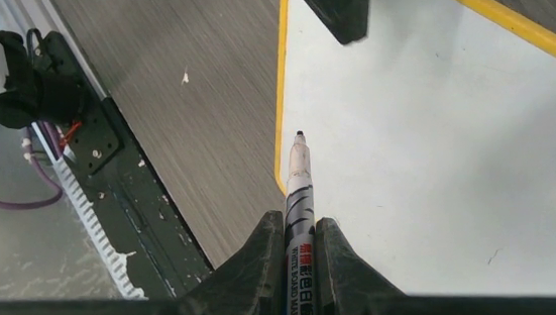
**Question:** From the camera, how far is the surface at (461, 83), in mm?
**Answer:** The depth is 206 mm.

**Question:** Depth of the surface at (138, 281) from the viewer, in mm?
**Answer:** The camera is 541 mm from the surface at (138, 281).

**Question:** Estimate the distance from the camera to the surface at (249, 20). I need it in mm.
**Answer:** Roughly 490 mm from the viewpoint.

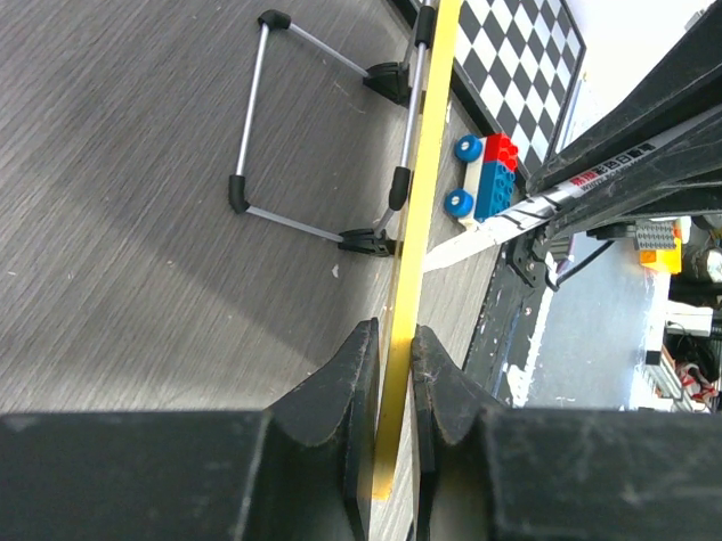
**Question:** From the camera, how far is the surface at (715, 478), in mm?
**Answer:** The depth is 30 mm.

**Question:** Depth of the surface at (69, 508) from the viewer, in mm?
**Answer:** The camera is 32 mm from the surface at (69, 508).

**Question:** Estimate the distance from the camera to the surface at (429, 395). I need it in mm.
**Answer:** Roughly 88 mm from the viewpoint.

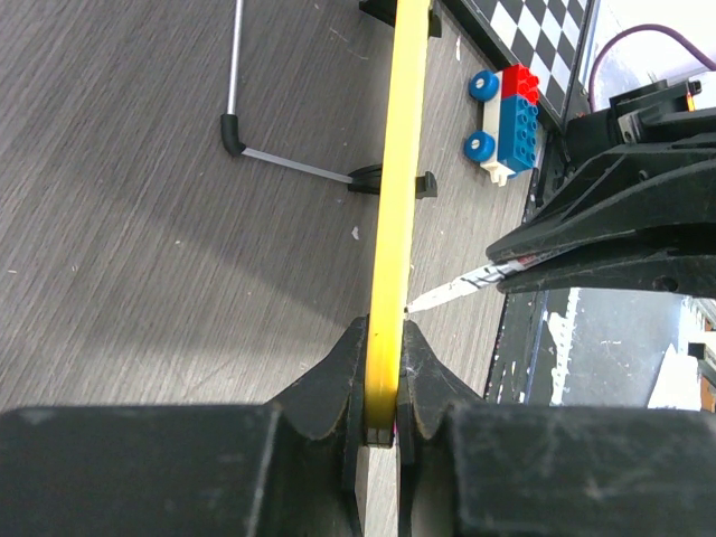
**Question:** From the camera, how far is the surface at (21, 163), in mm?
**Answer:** The depth is 243 mm.

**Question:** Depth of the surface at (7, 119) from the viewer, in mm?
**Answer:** The camera is 241 mm from the surface at (7, 119).

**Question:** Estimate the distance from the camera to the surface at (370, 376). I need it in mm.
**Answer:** Roughly 101 mm from the viewpoint.

